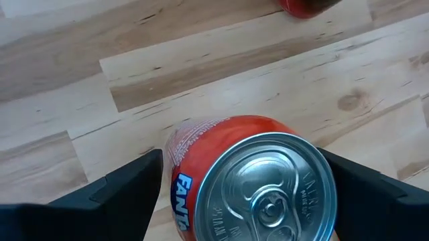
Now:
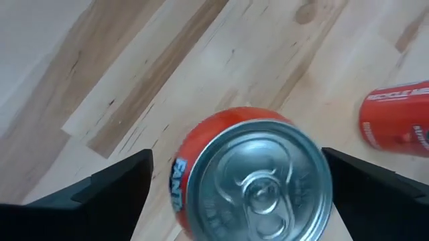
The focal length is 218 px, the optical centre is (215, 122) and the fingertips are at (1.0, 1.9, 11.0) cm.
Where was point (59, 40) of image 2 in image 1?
out of view
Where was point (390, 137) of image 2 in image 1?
out of view
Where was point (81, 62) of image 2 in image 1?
[155, 19]
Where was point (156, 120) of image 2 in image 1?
[183, 107]
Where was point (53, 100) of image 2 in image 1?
[109, 32]
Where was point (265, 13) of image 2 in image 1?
[318, 82]
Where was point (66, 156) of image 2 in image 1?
[85, 86]
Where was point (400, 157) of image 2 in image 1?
out of view
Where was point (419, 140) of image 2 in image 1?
out of view
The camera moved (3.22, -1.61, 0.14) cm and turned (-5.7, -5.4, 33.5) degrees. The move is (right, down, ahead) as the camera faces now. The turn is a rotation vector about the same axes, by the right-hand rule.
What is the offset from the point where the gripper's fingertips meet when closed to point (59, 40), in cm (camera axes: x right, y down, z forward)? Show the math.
Same point in image 1: out of view, so can't triangulate
Depth ≈ 17.6 cm
Right of the camera ≈ -12.8 cm
Down from the camera ≈ -6.7 cm
From the fingertips = (right, down, depth) − fingertips = (-12.8, -6.7, 17.6) − (1.0, 1.9, 11.0) = (-13.8, -8.6, 6.6) cm
Between the fingers? no
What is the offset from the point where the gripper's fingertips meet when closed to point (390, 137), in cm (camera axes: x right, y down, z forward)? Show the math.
Same point in image 1: out of view, so can't triangulate
Depth ≈ 18.3 cm
Right of the camera ≈ 14.9 cm
Down from the camera ≈ 1.3 cm
From the fingertips = (right, down, depth) − fingertips = (14.9, 1.3, 18.3) − (1.0, 1.9, 11.0) = (13.9, -0.6, 7.3) cm
Between the fingers? no
